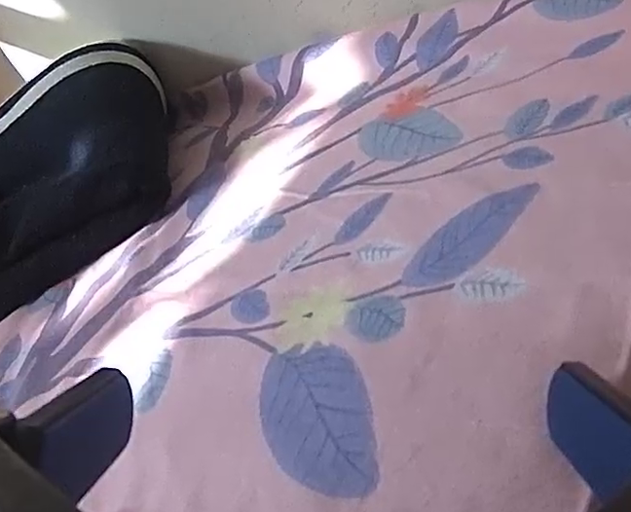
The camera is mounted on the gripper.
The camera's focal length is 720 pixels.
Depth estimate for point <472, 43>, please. Around 350 mm.
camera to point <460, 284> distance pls Around 212 mm.
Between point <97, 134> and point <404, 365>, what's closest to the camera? Point <404, 365>.
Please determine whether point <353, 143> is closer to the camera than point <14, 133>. Yes.
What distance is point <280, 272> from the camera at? Around 282 mm.
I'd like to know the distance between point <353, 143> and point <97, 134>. Around 187 mm.
